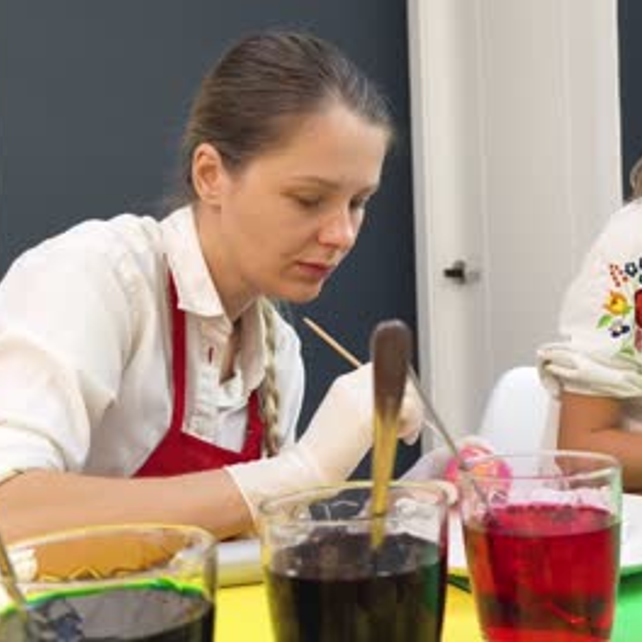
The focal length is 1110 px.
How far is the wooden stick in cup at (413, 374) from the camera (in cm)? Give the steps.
Endpoints: (304, 317), (467, 465)
True size ≈ 15.5 cm
Size in pixels = √((467 - 304)² + (465 - 317)²) = 220 px
Depth = focal length × true size / size in pixels = 1110 × 15.5 / 220 = 78.2 cm
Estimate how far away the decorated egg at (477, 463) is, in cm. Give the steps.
Endpoints: (443, 472), (511, 471)
True size ≈ 4.5 cm
Size in pixels = √((511 - 443)² + (472 - 471)²) = 68 px
Depth = focal length × true size / size in pixels = 1110 × 4.5 / 68 = 73.5 cm
